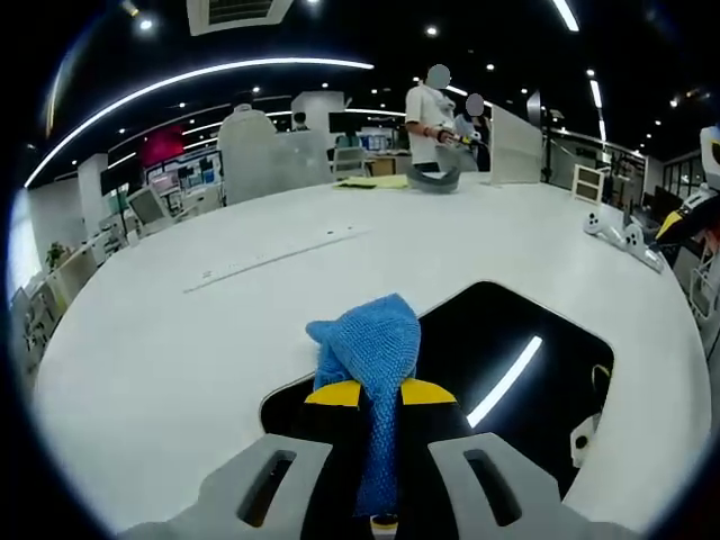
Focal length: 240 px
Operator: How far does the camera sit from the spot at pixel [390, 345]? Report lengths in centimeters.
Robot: 11.4 centimeters
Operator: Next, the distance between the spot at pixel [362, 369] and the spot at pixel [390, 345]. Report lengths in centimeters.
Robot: 1.8 centimeters
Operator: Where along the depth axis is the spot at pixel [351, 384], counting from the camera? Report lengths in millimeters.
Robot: 100 millimeters
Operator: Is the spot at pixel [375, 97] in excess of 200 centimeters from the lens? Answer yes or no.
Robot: Yes
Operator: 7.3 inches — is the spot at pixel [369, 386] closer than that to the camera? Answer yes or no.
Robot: Yes
